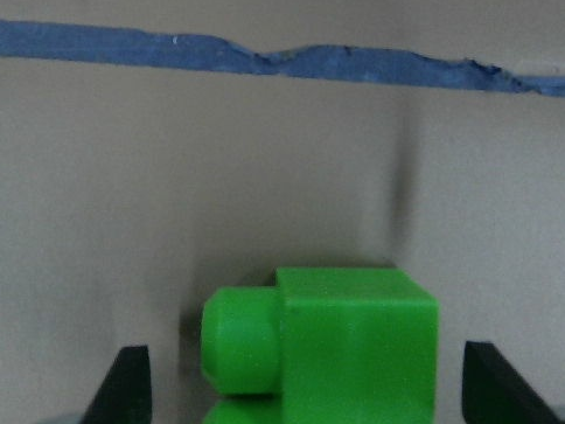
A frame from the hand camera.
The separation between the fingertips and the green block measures 3.6cm.
